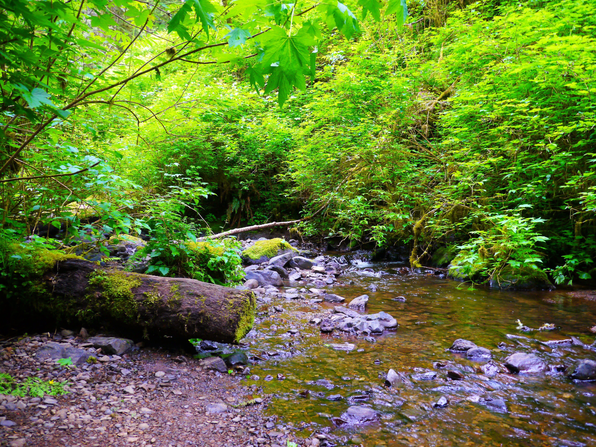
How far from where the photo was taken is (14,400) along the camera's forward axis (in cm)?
227

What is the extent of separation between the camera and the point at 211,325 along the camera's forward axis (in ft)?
10.9

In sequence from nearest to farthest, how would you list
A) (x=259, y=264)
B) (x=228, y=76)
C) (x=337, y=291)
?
1. (x=337, y=291)
2. (x=259, y=264)
3. (x=228, y=76)

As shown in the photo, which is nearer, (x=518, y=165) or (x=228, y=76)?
(x=518, y=165)

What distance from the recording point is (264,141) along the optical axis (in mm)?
12750

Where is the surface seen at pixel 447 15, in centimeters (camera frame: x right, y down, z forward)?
(589, -820, 1263)

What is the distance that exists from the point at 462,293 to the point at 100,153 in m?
6.70

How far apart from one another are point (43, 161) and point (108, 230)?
40.5 inches

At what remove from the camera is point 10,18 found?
255 cm

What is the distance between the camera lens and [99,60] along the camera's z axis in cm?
321

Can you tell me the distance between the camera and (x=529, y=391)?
3016 mm

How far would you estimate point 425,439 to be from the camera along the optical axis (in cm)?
242

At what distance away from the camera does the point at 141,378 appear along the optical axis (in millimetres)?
2936

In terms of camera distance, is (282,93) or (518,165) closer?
(282,93)

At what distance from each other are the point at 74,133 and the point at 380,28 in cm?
1145

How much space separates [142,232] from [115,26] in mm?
8520

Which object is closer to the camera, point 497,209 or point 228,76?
point 497,209

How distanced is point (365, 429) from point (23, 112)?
299cm

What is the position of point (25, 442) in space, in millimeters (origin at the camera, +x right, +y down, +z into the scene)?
(-1631, 1312, 1921)

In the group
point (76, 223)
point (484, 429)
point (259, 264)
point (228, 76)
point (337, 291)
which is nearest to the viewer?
point (484, 429)

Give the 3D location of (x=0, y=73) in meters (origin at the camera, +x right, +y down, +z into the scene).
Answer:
(-2.26, -1.14, 2.44)

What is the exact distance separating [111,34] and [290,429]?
320 cm

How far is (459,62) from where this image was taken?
8953mm
